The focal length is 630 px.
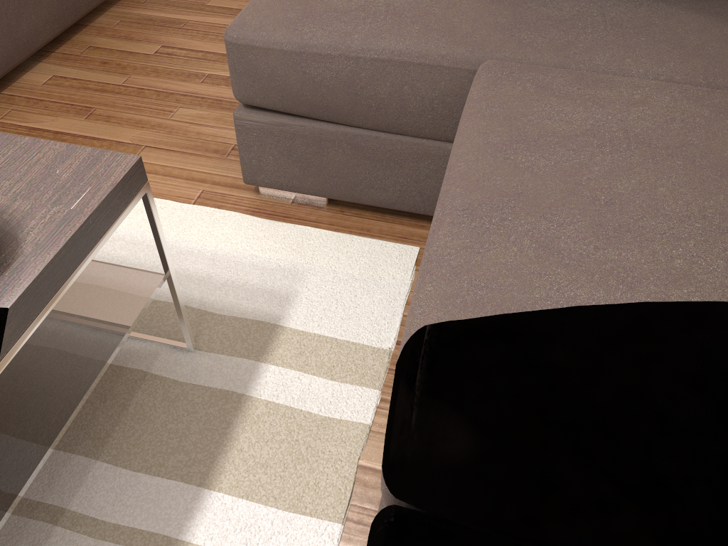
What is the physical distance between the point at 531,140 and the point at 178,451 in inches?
37.3

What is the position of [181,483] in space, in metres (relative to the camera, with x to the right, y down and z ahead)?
(-0.37, 0.43, 1.28)

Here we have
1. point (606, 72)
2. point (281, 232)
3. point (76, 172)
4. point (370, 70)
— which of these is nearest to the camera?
point (76, 172)

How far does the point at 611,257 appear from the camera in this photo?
93cm

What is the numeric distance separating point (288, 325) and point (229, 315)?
0.51 ft

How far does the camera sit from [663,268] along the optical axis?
91 centimetres

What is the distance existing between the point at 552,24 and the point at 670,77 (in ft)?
0.98

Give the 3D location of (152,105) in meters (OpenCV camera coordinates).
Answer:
(-0.77, -0.61, 2.30)

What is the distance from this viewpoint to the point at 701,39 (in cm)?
145

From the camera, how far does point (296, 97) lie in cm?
162

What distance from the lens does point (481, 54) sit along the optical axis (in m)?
1.45

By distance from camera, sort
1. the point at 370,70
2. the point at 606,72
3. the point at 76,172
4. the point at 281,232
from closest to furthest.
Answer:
the point at 76,172, the point at 606,72, the point at 370,70, the point at 281,232

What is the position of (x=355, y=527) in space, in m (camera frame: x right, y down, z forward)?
(-0.02, 0.49, 1.22)

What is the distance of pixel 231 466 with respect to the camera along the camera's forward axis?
4.28 feet

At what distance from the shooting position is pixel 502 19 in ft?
4.98

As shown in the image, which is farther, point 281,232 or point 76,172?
point 281,232

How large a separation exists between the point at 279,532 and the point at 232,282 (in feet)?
2.24

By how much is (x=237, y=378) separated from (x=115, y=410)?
0.89 ft

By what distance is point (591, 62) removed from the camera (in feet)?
4.62

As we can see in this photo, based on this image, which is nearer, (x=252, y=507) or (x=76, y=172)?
(x=76, y=172)

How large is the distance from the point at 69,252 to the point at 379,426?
28.9 inches

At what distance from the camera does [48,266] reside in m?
0.93

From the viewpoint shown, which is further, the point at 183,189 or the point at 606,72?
the point at 183,189
